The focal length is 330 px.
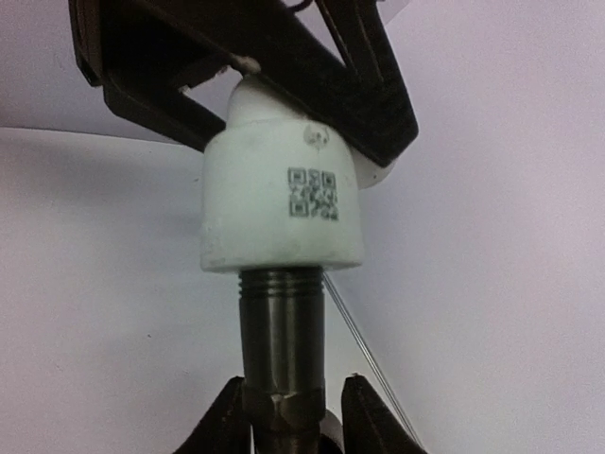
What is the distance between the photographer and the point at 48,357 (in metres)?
0.248

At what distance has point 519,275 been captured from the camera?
1.508 ft

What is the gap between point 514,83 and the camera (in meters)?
0.451

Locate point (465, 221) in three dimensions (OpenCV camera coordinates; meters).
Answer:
(0.300, -0.010, 0.522)

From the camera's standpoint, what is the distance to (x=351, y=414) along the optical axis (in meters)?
0.080

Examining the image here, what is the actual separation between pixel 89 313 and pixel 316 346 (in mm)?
345

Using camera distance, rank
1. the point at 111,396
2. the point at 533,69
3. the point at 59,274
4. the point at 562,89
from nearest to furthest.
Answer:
1. the point at 111,396
2. the point at 59,274
3. the point at 562,89
4. the point at 533,69

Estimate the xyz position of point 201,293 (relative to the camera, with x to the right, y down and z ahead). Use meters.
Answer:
(-0.130, 0.091, 0.434)

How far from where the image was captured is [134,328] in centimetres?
33.7

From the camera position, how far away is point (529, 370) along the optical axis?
435mm

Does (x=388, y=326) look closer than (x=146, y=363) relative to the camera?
No

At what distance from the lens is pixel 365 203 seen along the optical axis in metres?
0.644

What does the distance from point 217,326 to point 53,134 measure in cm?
38.9

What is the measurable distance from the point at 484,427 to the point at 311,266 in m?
0.663

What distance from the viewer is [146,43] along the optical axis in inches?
3.43

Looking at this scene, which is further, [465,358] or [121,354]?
[465,358]

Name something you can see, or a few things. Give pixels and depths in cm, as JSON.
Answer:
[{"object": "tap", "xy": [282, 326], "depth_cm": 6.4}, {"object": "white fitting", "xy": [282, 203], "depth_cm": 6.1}]

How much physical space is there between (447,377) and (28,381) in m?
0.646
